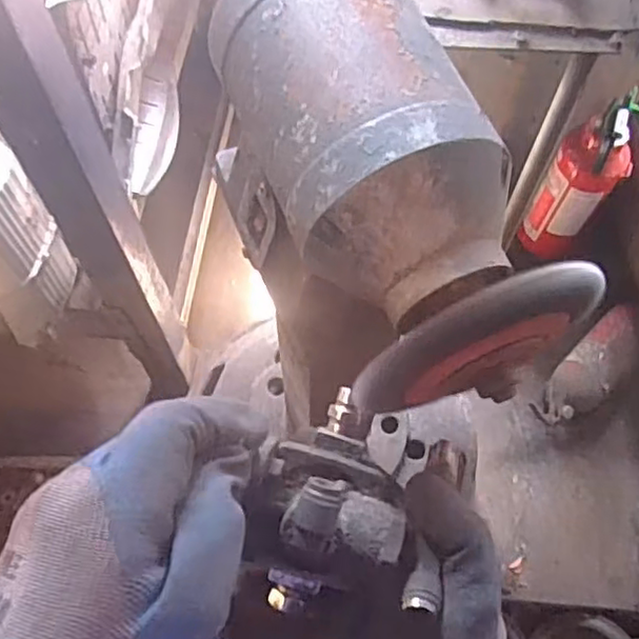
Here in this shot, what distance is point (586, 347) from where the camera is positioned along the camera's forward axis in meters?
1.35

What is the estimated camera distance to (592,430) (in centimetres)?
137.9

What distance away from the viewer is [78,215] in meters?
0.90

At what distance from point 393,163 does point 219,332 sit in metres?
1.19

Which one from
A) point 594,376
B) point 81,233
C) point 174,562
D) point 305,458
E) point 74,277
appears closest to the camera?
point 174,562

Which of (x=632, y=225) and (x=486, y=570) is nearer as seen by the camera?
(x=486, y=570)

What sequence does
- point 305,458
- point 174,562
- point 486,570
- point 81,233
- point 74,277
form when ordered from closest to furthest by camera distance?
1. point 174,562
2. point 486,570
3. point 305,458
4. point 81,233
5. point 74,277

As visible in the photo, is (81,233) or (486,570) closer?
(486,570)

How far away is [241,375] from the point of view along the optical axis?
3.720 ft

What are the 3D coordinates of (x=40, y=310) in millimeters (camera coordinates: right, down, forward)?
(-416, -15, 1051)

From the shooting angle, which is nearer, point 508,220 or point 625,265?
point 508,220

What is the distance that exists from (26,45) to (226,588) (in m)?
0.58

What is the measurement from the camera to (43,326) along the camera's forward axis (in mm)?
1081

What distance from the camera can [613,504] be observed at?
1.34m

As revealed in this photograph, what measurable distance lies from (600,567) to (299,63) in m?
1.24

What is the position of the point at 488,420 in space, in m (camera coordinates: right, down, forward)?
(0.349, 0.207, 1.378)

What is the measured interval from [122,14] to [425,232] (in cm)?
109.3

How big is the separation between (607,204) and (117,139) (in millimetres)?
979

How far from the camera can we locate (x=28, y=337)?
1.07m

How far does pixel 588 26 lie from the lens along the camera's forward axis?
76.2cm

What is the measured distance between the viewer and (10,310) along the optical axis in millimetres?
1009

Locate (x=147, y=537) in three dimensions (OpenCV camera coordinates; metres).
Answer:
(-0.057, 0.073, 0.232)

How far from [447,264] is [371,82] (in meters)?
0.10
